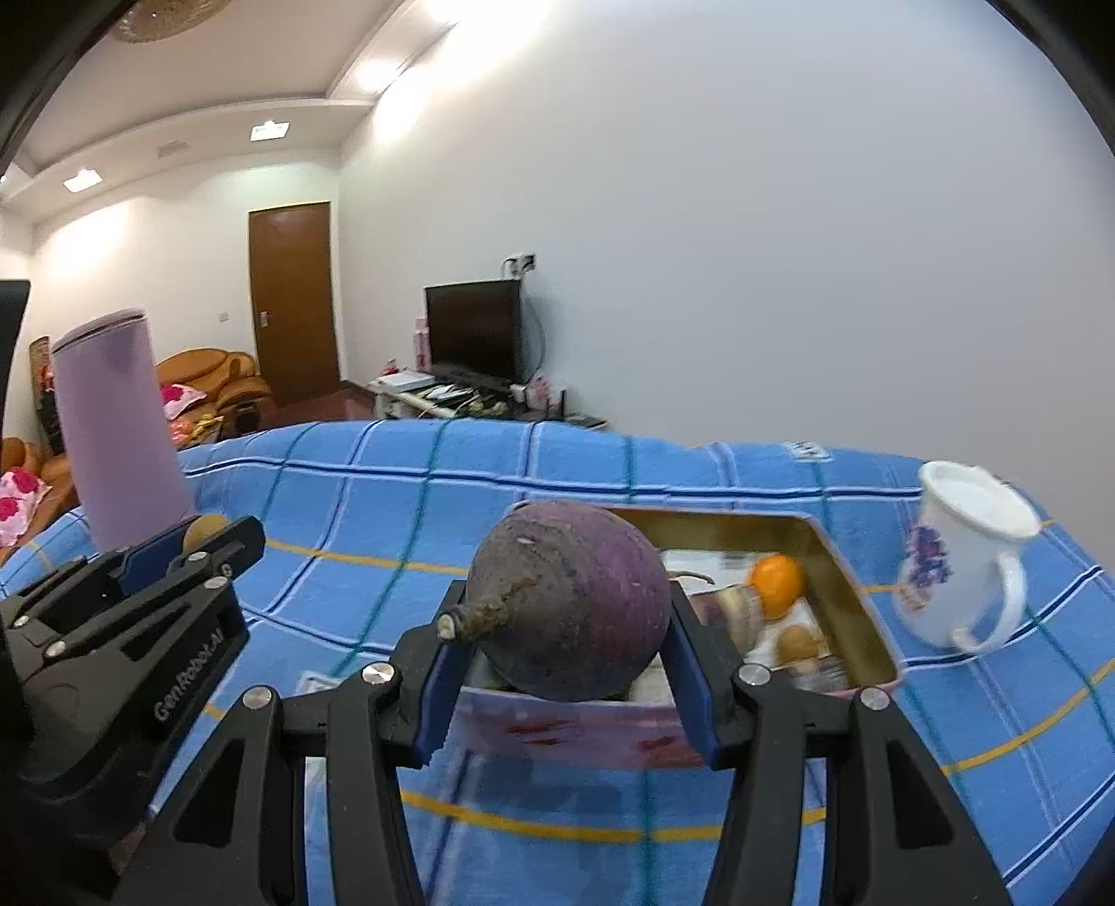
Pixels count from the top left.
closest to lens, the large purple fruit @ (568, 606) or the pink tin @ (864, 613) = large purple fruit
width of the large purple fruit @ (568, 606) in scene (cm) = 4.9
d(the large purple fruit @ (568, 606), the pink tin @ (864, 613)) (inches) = 7.1
